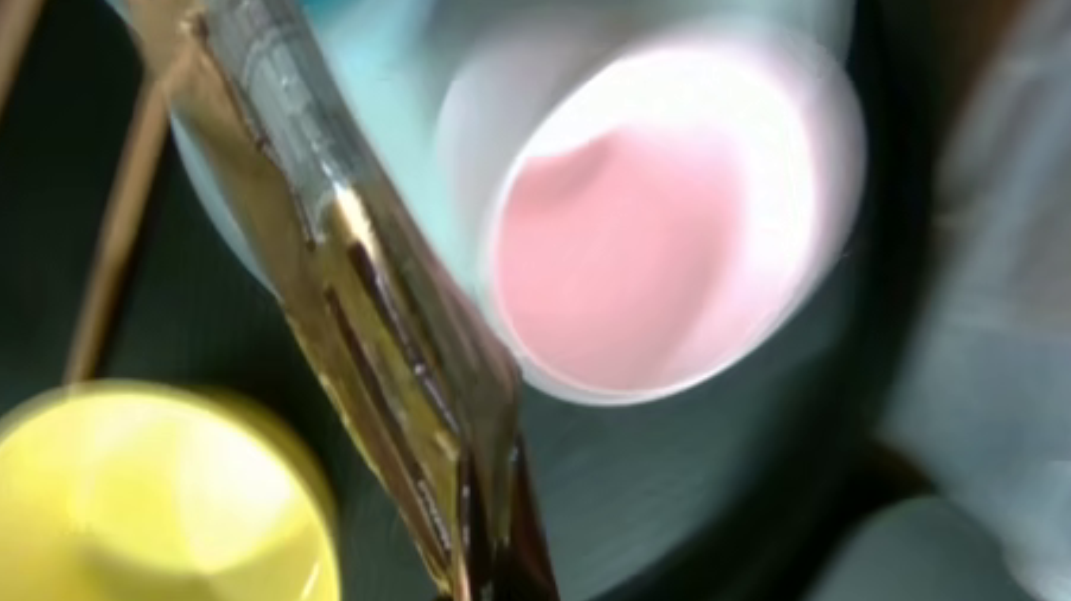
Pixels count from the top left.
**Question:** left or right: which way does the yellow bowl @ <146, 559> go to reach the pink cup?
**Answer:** Right

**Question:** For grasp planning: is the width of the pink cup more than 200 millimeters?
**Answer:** Nope

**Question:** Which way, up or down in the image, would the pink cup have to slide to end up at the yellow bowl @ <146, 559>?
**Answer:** Down

